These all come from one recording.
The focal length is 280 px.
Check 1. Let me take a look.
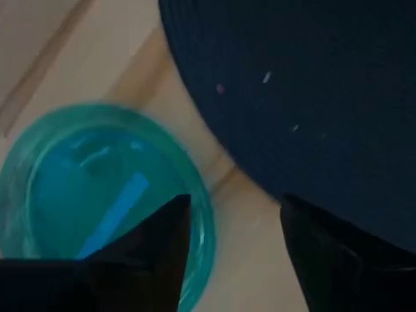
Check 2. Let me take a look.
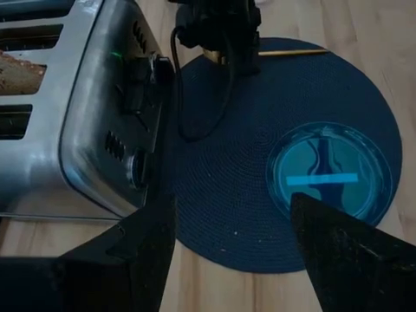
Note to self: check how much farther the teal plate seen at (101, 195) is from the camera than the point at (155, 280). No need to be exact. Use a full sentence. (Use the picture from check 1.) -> The teal plate seen at (101, 195) sits deeper in the scene than the point at (155, 280), by 13 cm.
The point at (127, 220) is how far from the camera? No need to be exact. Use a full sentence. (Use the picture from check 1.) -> The camera depth at the point at (127, 220) is 19 cm.
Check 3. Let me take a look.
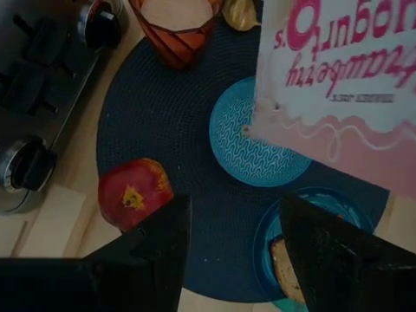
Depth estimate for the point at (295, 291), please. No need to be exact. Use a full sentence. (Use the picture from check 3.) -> From where the picture was taken, the point at (295, 291) is about 33 cm away.
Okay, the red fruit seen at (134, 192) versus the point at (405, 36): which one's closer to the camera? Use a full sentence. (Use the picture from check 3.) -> In the depth comparison of the red fruit seen at (134, 192) and the point at (405, 36), the closer one is the point at (405, 36).
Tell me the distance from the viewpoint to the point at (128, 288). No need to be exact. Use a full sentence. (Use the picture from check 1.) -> The picture puts the point at (128, 288) at a depth of 5 cm.
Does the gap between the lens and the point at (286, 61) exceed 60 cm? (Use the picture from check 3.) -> No
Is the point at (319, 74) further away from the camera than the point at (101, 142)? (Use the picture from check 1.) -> No
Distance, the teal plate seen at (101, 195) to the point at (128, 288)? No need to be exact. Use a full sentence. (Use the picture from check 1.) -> The segment joining the teal plate seen at (101, 195) and the point at (128, 288) has a length of 15 cm.
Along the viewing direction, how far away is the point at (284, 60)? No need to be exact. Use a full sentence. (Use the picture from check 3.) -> The z-distance from the camera to the point at (284, 60) is 23 cm.
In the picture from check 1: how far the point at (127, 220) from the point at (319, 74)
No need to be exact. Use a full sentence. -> The real-world distance between the point at (127, 220) and the point at (319, 74) is approximately 15 cm.
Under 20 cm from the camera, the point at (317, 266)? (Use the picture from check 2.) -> Yes
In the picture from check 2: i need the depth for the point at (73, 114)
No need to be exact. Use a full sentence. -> Relative to the camera, the point at (73, 114) sits at a depth of 27 cm.
